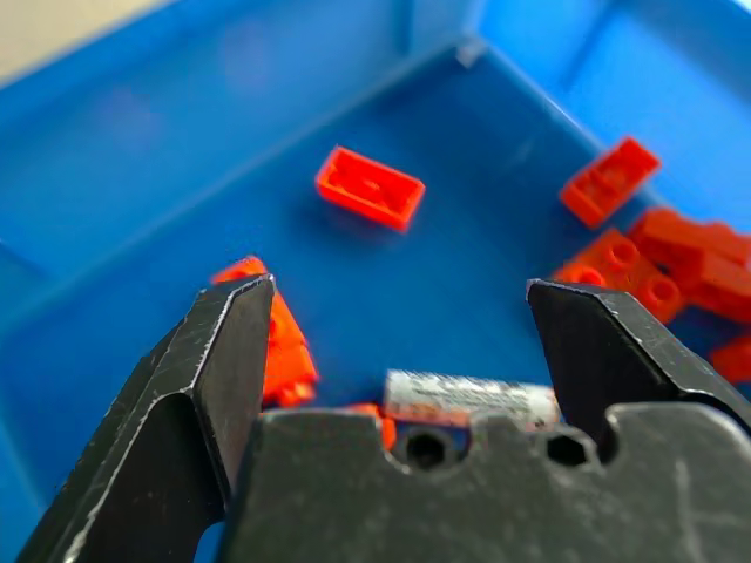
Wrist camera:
Ignoring the half of the frame that the orange toy brick at (603, 187) is in, which half remains to look at, left or right?
A) left B) right
A
Which of the silvery AA battery at (418, 395) or the orange toy brick at (603, 187) would a right-to-left scan of the image pass over second?
A) the silvery AA battery B) the orange toy brick
A
